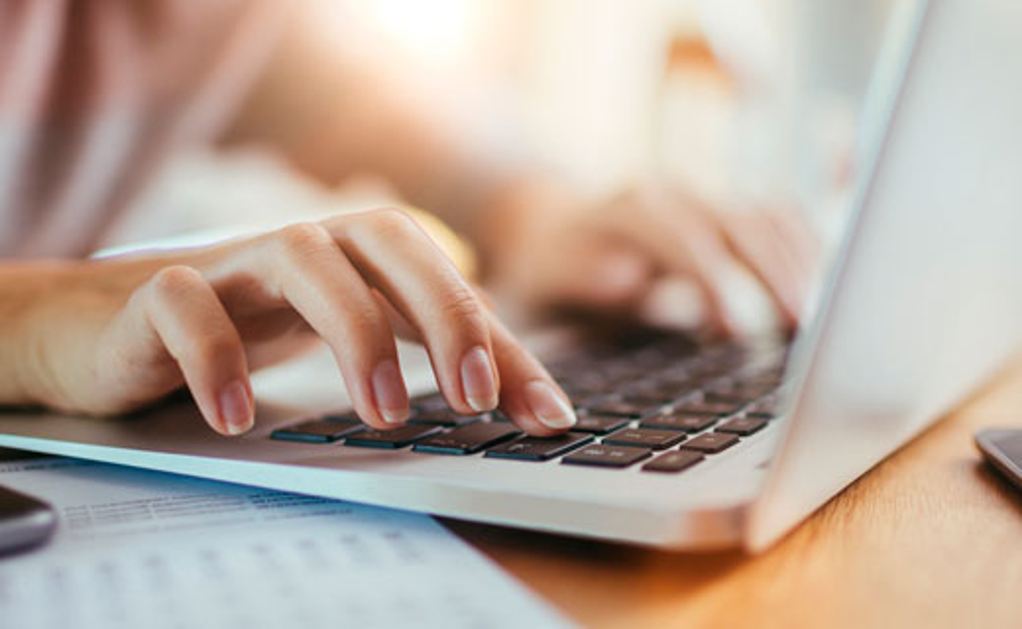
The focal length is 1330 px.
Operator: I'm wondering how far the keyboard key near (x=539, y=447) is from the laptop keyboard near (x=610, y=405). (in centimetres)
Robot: 6.4 cm
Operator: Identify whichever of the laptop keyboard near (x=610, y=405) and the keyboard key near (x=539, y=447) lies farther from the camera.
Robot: The laptop keyboard
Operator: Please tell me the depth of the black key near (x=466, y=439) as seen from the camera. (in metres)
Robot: 0.311 m
